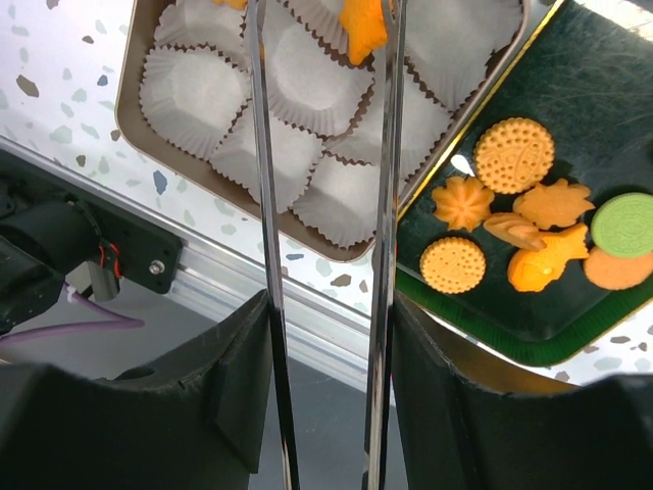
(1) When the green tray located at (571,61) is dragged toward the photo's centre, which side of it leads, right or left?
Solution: Left
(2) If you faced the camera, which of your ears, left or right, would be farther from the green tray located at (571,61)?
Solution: Right
